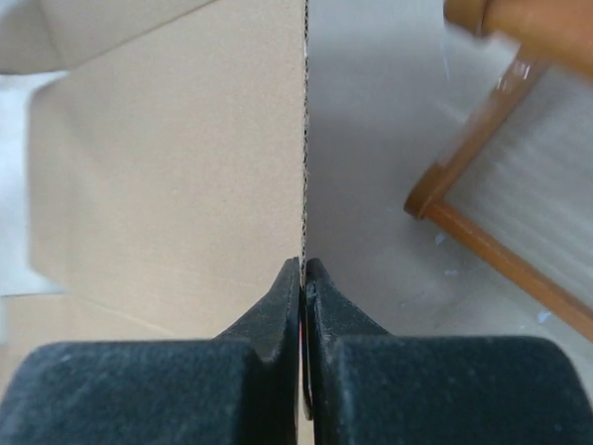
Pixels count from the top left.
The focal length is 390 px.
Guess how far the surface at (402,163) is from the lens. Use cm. 25.8cm
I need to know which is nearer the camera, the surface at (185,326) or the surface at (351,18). the surface at (185,326)
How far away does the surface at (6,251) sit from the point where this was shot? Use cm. 39.6cm
